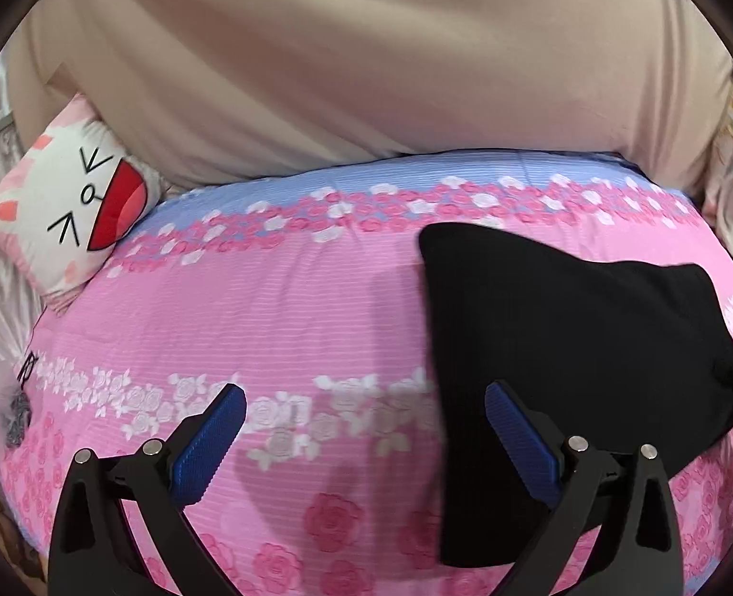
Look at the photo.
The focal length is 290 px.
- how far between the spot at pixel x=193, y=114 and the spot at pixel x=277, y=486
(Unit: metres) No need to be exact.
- The distance is about 0.50 m.
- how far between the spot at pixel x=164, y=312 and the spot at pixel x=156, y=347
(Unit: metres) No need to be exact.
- The distance is about 0.05 m.
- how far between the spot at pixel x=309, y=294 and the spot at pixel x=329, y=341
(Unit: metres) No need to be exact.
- The distance is about 0.06 m.
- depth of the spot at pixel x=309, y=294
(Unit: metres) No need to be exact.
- Close to 0.27 m.
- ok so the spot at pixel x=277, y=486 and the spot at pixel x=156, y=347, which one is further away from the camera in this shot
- That would be the spot at pixel x=156, y=347.
